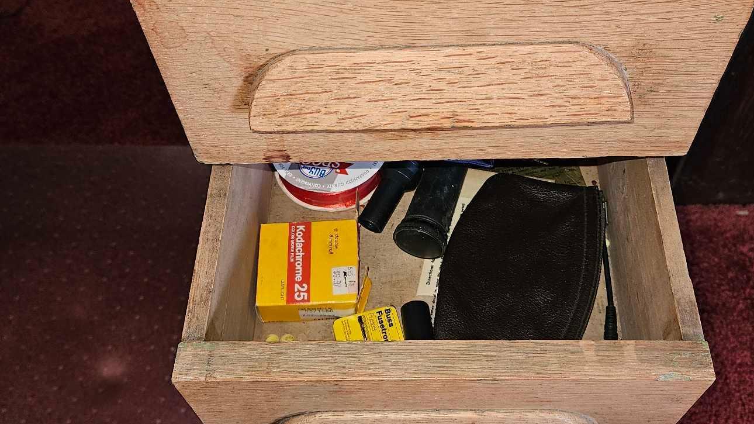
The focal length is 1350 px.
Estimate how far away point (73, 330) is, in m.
1.03
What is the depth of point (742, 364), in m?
1.02
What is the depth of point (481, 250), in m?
0.83
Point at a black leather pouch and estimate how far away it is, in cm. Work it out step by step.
Location: (521, 261)
Endpoints: (439, 338), (594, 188)
Size in the image = √((594 - 439)² + (338 - 188)²) = 216 px
Actual size ≈ 13.1 cm
Depth = focal length × actual size / size in the image = 1350 × 13.1 / 216 = 81.9 cm
